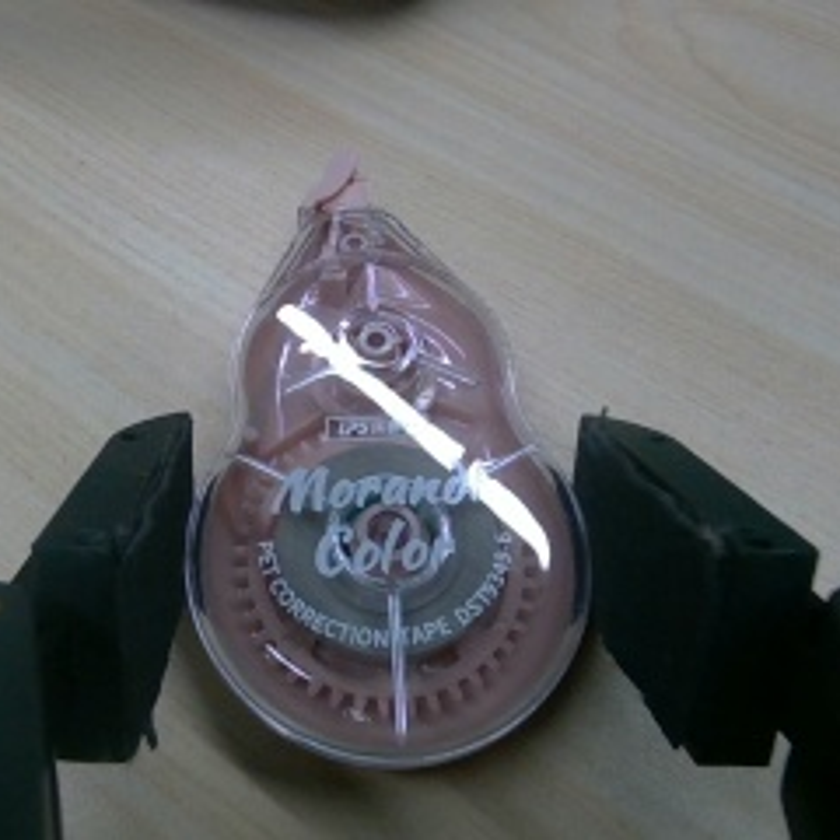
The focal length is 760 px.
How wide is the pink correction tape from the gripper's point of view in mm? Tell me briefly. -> A gripper closing on the pink correction tape needs an opening of about 41 mm.
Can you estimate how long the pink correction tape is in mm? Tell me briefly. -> The longest measurement of the pink correction tape is around 60 mm.
